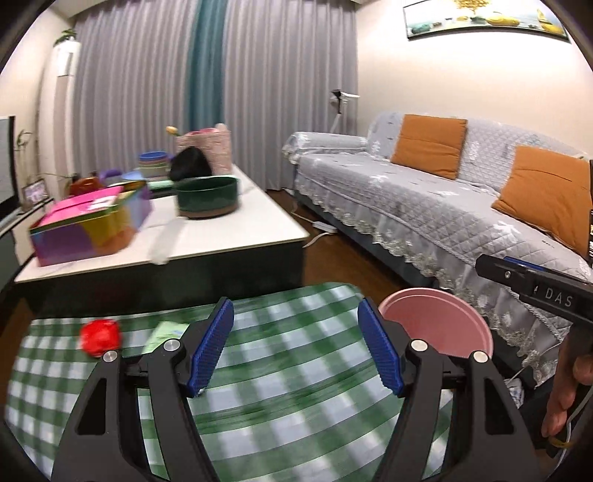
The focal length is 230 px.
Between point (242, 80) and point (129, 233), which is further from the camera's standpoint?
point (242, 80)

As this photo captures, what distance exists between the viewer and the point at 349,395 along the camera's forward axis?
0.212 m

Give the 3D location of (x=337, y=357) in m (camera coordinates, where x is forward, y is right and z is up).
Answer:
(0.263, 0.052, -0.149)

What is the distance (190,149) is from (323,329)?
0.654 meters

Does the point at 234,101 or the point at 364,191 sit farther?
the point at 234,101

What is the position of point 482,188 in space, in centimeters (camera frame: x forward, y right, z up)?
(89.6, 99.0, 28.3)

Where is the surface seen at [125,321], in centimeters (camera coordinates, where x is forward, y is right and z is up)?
(27.6, -27.8, -12.9)

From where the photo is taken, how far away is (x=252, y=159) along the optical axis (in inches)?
80.48

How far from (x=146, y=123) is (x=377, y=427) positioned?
2.283 meters

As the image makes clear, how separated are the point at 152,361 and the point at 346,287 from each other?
36.7cm

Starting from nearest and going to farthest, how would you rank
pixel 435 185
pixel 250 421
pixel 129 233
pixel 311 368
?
pixel 250 421 → pixel 311 368 → pixel 129 233 → pixel 435 185

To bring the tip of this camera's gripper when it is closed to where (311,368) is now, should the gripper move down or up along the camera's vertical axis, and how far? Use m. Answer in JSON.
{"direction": "down", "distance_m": 0.120}

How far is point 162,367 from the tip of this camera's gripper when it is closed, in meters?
0.085

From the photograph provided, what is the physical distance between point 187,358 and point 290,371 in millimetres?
212

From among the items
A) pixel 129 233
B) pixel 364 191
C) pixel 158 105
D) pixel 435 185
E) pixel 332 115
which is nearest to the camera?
pixel 129 233

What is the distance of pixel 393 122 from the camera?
1.512 meters

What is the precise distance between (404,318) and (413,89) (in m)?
1.769

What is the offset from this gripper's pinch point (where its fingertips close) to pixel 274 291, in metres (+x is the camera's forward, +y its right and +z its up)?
(0.244, -0.037, -0.048)

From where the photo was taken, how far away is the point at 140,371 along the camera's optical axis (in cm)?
5.9

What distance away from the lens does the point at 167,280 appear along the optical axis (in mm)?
293

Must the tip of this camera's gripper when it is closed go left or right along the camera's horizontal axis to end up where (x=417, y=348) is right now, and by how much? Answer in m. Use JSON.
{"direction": "right", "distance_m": 0.045}

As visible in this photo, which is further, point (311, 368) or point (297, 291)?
point (297, 291)

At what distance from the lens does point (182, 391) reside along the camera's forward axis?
0.184 feet

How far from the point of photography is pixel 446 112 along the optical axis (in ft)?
3.683

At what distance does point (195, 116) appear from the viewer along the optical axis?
1.595 metres

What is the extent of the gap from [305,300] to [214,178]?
0.353 meters

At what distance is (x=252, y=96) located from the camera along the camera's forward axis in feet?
5.799
